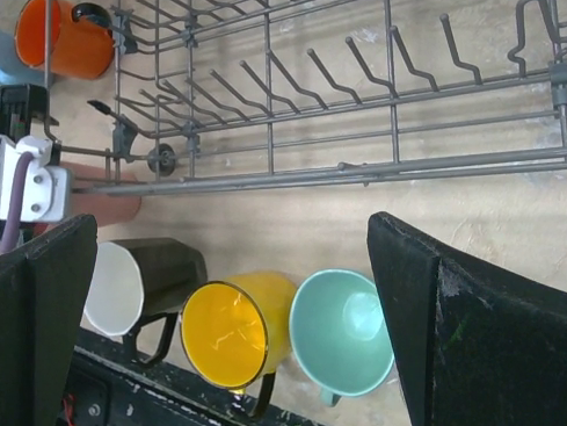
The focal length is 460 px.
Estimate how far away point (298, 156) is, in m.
0.437
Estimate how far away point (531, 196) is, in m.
0.334
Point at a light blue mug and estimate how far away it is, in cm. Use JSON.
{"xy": [341, 347], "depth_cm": 38.5}
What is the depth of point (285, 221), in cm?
44.2
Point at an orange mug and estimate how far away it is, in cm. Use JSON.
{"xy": [81, 37], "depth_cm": 53.1}
